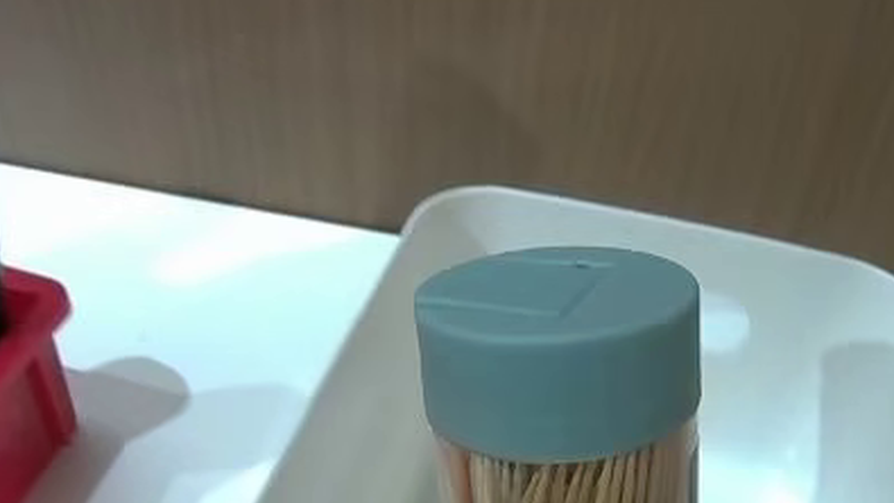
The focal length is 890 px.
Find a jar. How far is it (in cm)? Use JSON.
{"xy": [555, 354], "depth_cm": 11.9}
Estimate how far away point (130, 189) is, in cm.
51.0
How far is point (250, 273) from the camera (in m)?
0.47
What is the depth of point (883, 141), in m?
0.43
